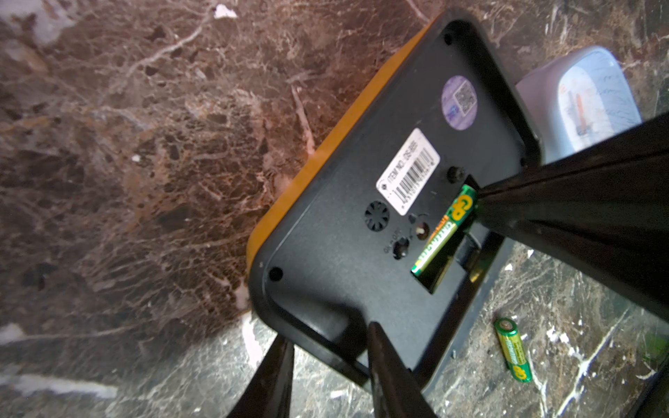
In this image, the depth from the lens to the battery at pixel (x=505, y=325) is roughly 6.9 inches.
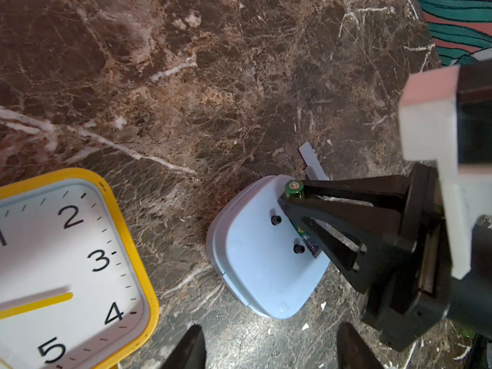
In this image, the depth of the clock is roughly 5.2 inches.
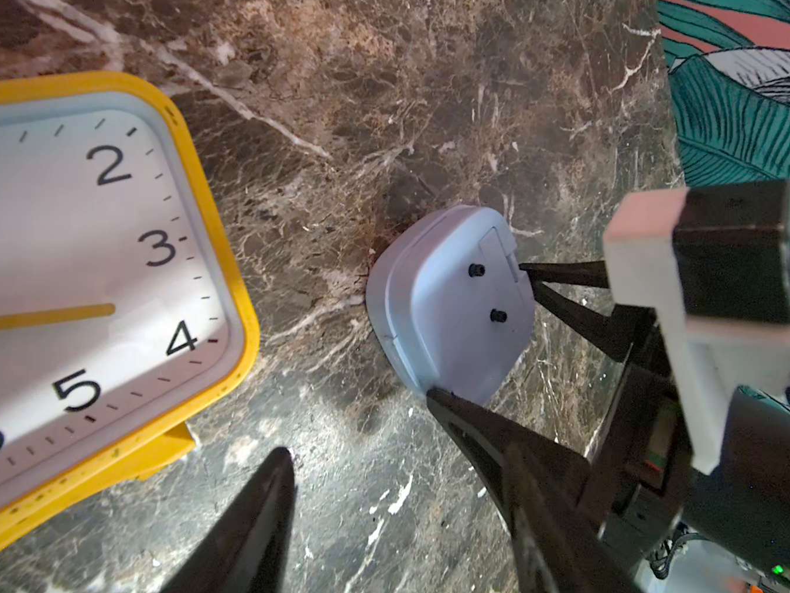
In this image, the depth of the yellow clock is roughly 4.4 inches.
